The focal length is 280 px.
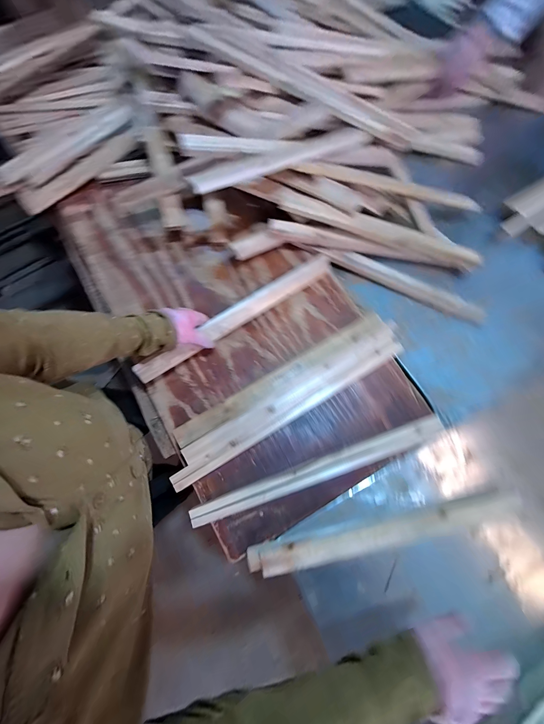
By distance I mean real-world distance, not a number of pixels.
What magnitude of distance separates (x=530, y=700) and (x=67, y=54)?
6.094 ft

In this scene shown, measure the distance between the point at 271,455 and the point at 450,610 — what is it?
1.142 feet

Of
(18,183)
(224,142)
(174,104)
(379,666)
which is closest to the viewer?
(379,666)

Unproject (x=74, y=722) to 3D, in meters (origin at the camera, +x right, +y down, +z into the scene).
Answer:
(-0.120, 0.219, 0.157)

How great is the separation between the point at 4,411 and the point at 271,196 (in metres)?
0.641

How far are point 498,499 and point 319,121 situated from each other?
0.874 meters

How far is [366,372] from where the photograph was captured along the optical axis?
1.894ft

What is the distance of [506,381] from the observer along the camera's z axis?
0.675 meters

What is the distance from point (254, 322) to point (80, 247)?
19.29 inches

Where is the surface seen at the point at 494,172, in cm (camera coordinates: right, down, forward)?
(62.4, -52.9, 81.9)

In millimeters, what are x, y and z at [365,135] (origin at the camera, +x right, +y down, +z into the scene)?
(220, -534, 685)

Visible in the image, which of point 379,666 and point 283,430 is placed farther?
point 283,430

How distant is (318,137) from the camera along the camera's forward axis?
0.657 meters

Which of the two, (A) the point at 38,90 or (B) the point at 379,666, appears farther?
(A) the point at 38,90

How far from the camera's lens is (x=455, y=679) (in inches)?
12.73

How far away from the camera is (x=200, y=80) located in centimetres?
64.1

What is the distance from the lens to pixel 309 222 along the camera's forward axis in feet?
2.243

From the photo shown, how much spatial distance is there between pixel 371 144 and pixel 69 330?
76.7cm

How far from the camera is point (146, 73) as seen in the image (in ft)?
2.287

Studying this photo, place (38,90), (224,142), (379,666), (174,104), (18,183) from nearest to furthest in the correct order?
(379,666) → (224,142) → (174,104) → (18,183) → (38,90)

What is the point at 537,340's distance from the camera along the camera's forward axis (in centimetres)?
67.5

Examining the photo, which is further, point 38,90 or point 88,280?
point 38,90

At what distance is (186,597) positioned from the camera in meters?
1.051
